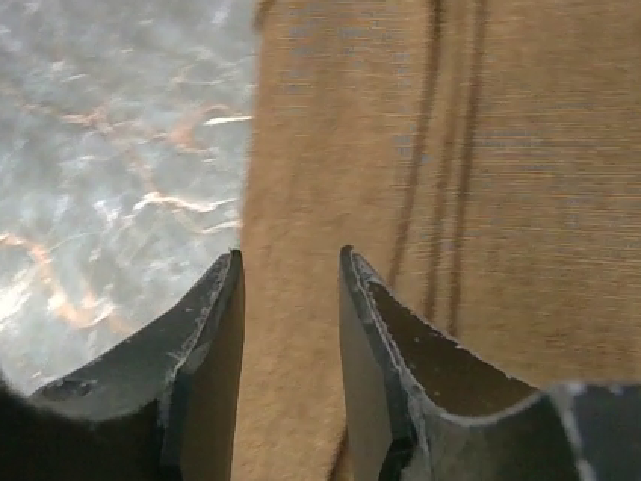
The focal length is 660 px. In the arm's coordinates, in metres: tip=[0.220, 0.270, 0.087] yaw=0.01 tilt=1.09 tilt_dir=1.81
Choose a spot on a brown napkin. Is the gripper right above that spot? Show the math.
Brown napkin: at (538, 91)
Going straight down, the gripper lands at: (386, 275)
Offset right in the picture ≈ 0.052 m
Offset up in the picture ≈ 0.057 m
Picture right, in the arm's axes = (cos(yaw), sin(yaw)) = (cos(0.01), sin(0.01)) = (1.000, 0.010)
Picture up, in the arm's axes = (-sin(yaw), cos(yaw)) = (-0.010, 1.000)
Move = offset right × picture right + offset up × picture up = 0.052 × (1.000, 0.010) + 0.057 × (-0.010, 1.000) = (0.051, 0.058) m
New position = tip + move = (0.220, 0.270) + (0.051, 0.058) = (0.271, 0.328) m
Distance to move = √(0.051² + 0.058²) = 0.077 m
Lined up (within 0.02 m)? 0.077 ≥ 0.02, so no
